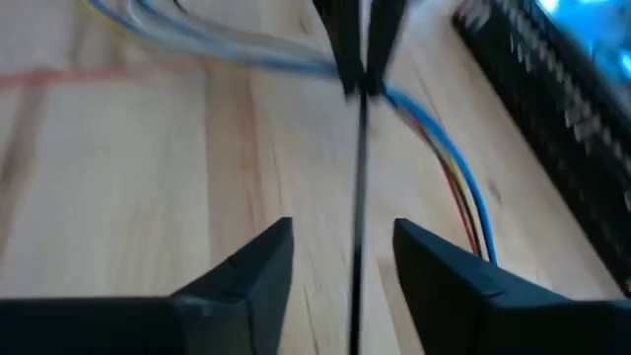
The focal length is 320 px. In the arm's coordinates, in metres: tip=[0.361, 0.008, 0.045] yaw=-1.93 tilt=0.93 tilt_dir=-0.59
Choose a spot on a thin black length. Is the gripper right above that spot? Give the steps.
Thin black length: at (362, 136)
Going straight down, the gripper lands at: (300, 275)
Gap right in the image ≈ 0.041 m
Gap up in the image ≈ 0.096 m
Image right, in the arm's axes = (cos(yaw), sin(yaw)) = (cos(-1.93), sin(-1.93)) = (-0.352, -0.936)
Image up, in the arm's axes = (-sin(yaw), cos(yaw)) = (0.936, -0.352)
Move = gap right × image right + gap up × image up = 0.041 × (-0.352, -0.936) + 0.096 × (0.936, -0.352) = (0.075, -0.072) m
New position = tip + move = (0.361, 0.008) + (0.075, -0.072) = (0.436, -0.064) m
Distance to move = √(0.075² + (-0.072)²) = 0.104 m
Lined up (within 0.02 m)? 0.104 ≥ 0.02, so no
